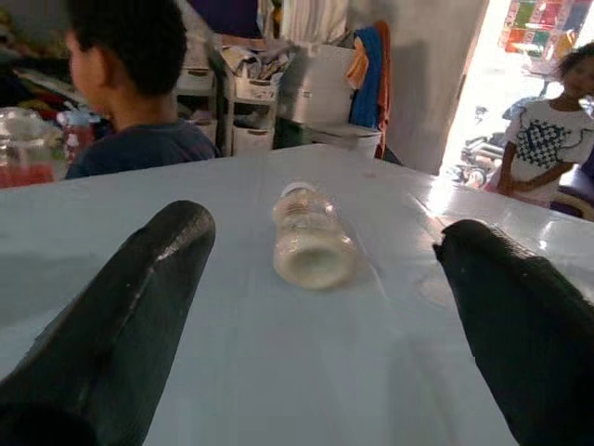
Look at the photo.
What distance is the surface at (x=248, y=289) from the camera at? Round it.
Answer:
25 cm
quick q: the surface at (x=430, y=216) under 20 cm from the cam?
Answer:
No
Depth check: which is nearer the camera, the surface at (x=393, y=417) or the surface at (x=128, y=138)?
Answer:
The surface at (x=393, y=417)
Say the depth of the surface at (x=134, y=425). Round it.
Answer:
6 cm
